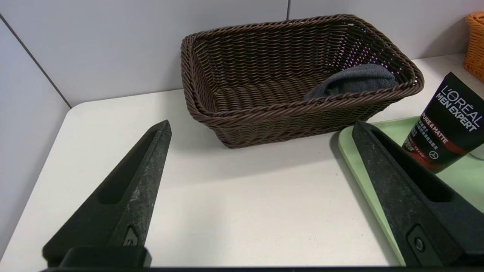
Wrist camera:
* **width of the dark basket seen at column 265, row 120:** 19.2 cm.
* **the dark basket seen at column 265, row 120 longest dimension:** 29.8 cm.
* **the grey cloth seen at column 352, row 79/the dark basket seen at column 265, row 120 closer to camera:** The dark basket.
